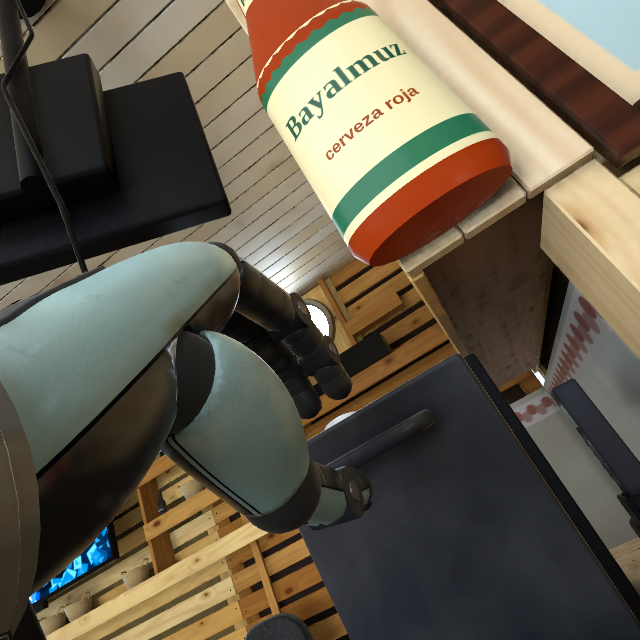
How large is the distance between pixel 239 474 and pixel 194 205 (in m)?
0.617

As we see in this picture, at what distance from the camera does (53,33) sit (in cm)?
106.3

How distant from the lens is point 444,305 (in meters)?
0.764

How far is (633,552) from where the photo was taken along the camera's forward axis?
1.091 metres

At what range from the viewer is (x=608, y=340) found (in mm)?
749

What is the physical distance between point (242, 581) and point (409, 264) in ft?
7.495

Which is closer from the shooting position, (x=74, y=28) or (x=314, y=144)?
(x=314, y=144)

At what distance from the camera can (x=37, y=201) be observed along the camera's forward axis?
634 millimetres

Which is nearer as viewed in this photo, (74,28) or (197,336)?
(197,336)

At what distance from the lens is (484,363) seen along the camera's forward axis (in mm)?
1289

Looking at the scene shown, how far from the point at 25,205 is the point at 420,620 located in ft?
2.358

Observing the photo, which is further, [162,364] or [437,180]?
[437,180]

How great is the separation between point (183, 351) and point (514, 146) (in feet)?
1.651

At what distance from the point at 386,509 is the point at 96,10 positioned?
1.346m

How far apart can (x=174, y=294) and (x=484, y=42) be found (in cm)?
60.6

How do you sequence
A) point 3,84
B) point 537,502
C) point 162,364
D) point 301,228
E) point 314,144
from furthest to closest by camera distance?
point 301,228, point 3,84, point 314,144, point 537,502, point 162,364

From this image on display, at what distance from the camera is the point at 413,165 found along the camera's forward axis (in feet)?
1.433

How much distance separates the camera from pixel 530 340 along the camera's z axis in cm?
129.4

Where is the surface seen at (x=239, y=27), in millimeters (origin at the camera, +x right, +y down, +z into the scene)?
(-231, -841, 1229)

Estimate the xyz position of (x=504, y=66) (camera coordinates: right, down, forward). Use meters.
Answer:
(0.226, -0.311, 0.525)

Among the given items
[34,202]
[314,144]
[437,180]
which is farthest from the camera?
[34,202]

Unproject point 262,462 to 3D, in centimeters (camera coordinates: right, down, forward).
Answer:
(-1.3, 3.2, 9.6)

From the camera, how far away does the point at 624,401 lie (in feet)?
2.903
